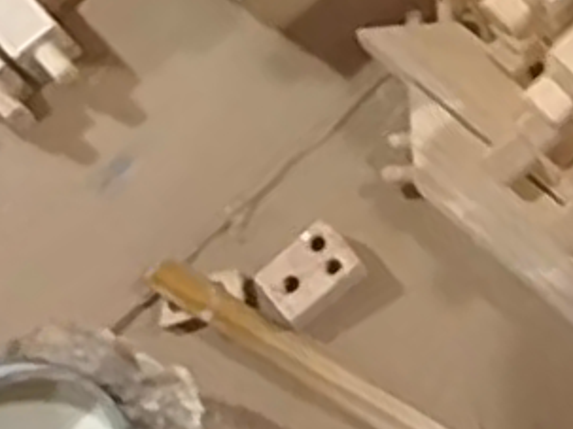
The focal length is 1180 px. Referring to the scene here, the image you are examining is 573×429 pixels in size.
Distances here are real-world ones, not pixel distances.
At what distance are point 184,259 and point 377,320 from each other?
0.392ft

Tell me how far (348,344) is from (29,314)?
7.31 inches

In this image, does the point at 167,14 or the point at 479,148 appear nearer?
the point at 479,148

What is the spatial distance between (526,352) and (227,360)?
173mm

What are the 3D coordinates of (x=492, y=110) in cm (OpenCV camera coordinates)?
(12.0, -6.1, 68.1)

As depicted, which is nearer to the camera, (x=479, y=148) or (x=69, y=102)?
(x=479, y=148)

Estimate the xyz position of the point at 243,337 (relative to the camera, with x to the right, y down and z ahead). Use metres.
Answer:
(-0.024, 0.071, 0.695)

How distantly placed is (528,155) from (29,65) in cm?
29.1

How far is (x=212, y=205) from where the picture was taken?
0.720 metres

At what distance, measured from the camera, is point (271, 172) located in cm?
72.0

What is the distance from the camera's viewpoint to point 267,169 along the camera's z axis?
0.720 meters

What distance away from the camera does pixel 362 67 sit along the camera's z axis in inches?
28.68

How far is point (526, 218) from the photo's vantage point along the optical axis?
65.9 centimetres

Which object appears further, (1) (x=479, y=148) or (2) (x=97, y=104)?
(2) (x=97, y=104)

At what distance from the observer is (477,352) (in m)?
0.679

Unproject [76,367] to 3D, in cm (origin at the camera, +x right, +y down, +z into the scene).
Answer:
(-9.4, 6.9, 56.0)

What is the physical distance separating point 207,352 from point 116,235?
90mm

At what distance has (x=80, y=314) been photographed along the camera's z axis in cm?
71.2

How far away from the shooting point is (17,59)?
2.304 feet

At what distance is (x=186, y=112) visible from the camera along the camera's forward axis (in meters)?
0.733

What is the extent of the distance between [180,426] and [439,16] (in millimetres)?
291
